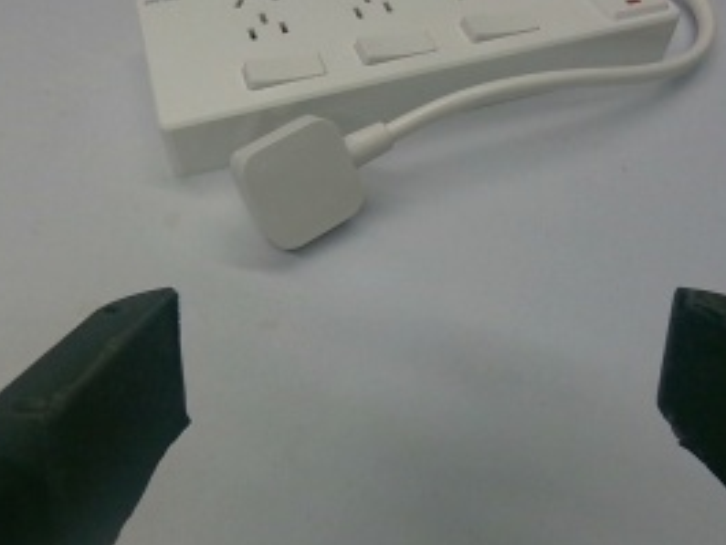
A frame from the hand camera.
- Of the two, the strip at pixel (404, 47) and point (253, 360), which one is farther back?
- The strip at pixel (404, 47)
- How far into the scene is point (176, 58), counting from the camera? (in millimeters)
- Approx. 229mm
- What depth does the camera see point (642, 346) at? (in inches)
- Approx. 7.3in
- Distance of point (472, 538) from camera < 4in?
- No
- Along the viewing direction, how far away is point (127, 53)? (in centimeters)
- Approx. 27.1cm
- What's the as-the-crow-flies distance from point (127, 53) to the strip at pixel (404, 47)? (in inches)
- Approx. 5.1in
